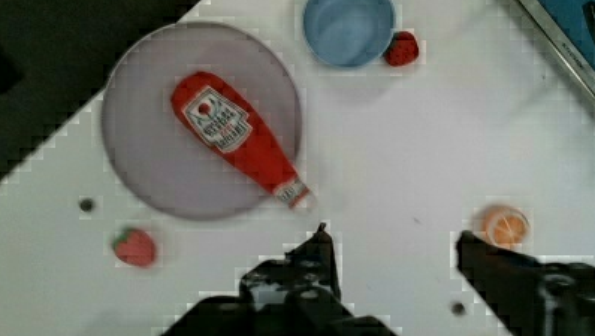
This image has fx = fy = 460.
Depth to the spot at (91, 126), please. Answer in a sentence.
The camera is separated from the spot at (91, 126) by 0.577 metres.
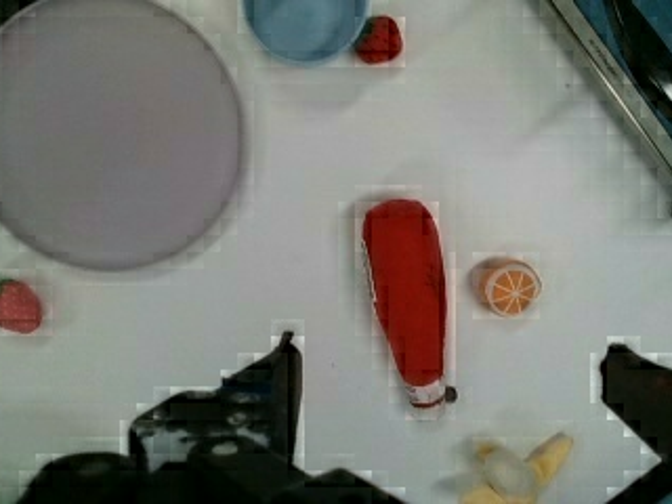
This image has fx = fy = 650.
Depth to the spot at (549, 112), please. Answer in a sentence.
The camera is separated from the spot at (549, 112) by 0.611 metres.
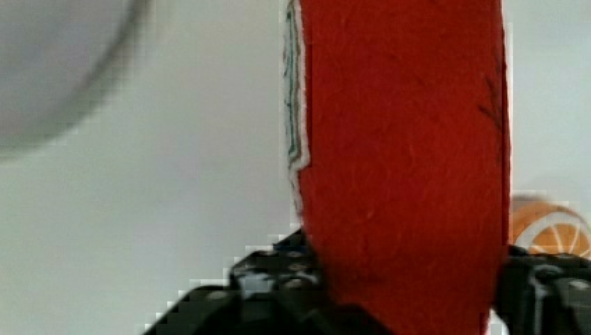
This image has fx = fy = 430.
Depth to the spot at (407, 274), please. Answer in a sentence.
The camera is separated from the spot at (407, 274) by 0.122 metres.
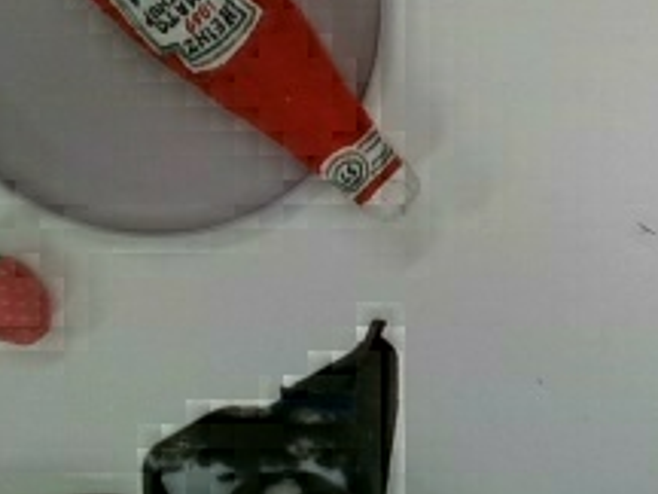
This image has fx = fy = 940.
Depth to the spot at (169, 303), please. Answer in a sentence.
The camera is separated from the spot at (169, 303) by 0.520 metres.
